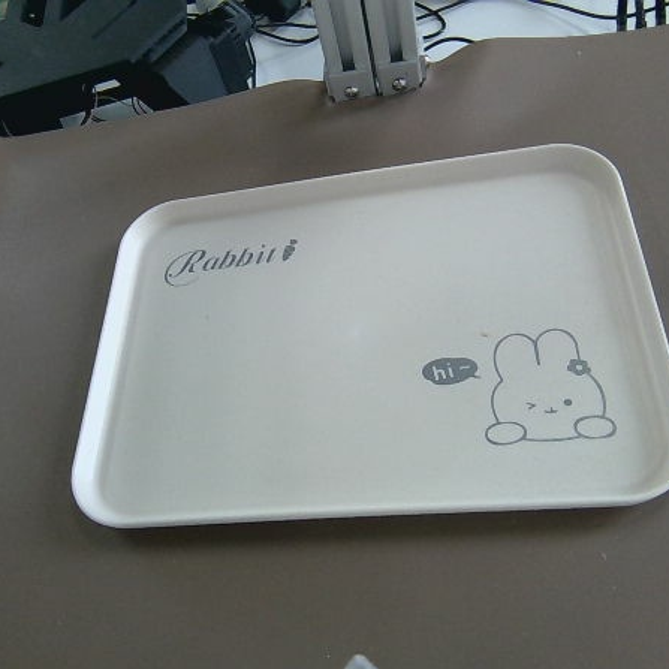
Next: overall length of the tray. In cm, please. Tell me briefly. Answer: Around 30.9 cm, longest side.
